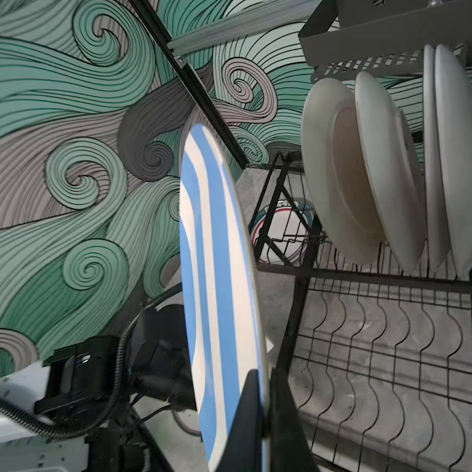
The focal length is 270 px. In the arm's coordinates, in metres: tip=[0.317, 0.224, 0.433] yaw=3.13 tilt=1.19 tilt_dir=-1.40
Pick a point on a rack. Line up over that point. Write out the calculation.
Rack: at (381, 354)
Going straight down, the gripper lands at: (378, 447)
Gap right in the image ≈ 0.036 m
Gap up in the image ≈ 0.117 m
Image right, in the arm's axes = (cos(yaw), sin(yaw)) = (cos(3.13), sin(3.13)) = (-1.000, 0.012)
Image up, in the arm's axes = (-sin(yaw), cos(yaw)) = (-0.012, -1.000)
Move = gap right × image right + gap up × image up = 0.036 × (-1.000, 0.012) + 0.117 × (-0.012, -1.000) = (-0.037, -0.117) m
Goal = tip + move = (0.317, 0.224) + (-0.037, -0.117) = (0.280, 0.107) m
Distance to move = √((-0.037)² + (-0.117)²) = 0.123 m
Lined up to begin with (within 0.02 m)? 0.123 ≥ 0.02, so no
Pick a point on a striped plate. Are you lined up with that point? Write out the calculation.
Striped plate: at (224, 321)
Going straight down, the gripper lands at: (378, 447)
Gap right in the image ≈ -0.021 m
Gap up in the image ≈ 0.027 m
Image right, in the arm's axes = (cos(yaw), sin(yaw)) = (cos(3.13), sin(3.13)) = (-1.000, 0.012)
Image up, in the arm's axes = (-sin(yaw), cos(yaw)) = (-0.012, -1.000)
Move = gap right × image right + gap up × image up = -0.021 × (-1.000, 0.012) + 0.027 × (-0.012, -1.000) = (0.021, -0.027) m
Goal = tip + move = (0.317, 0.224) + (0.021, -0.027) = (0.338, 0.197) m
Distance to move = √(0.021² + (-0.027)²) = 0.034 m
Lined up (within 0.02 m)? 0.034 ≥ 0.02, so no
